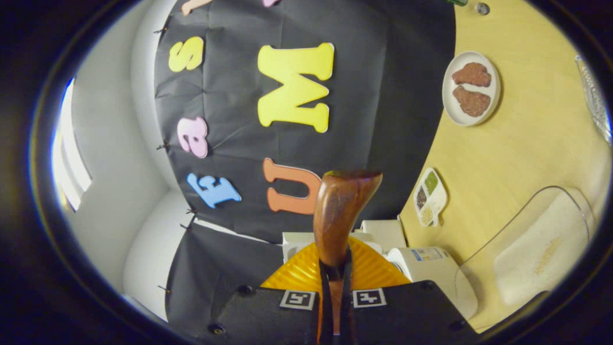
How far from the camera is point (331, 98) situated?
1.920 ft

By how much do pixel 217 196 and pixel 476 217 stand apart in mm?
1149

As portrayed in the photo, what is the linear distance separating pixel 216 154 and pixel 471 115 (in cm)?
99.3

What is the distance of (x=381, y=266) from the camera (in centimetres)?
8.7

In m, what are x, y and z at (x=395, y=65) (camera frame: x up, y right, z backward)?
(0.386, 0.271, -0.453)

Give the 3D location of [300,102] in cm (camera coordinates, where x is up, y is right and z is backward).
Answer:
(27.8, -2.6, -62.5)

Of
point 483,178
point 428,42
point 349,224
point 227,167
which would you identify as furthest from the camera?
point 227,167

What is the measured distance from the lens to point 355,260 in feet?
0.32

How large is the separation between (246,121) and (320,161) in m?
0.36

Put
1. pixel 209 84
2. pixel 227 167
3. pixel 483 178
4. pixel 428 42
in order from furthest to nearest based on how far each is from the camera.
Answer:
pixel 227 167 → pixel 209 84 → pixel 428 42 → pixel 483 178

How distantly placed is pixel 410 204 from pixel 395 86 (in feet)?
1.67

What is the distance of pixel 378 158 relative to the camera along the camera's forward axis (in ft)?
2.13

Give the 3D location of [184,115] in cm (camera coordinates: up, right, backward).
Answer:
(31.2, -64.0, -76.9)

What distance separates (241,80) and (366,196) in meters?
0.74

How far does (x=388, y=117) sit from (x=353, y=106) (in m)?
0.13

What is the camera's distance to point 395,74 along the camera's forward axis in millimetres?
470

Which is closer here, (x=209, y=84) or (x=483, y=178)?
(x=483, y=178)

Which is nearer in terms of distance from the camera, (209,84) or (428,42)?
(428,42)

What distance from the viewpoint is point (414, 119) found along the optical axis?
1.753 feet

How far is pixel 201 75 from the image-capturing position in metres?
0.64

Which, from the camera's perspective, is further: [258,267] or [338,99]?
[258,267]

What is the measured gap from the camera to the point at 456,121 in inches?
12.84

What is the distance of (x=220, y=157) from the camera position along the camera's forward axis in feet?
2.79
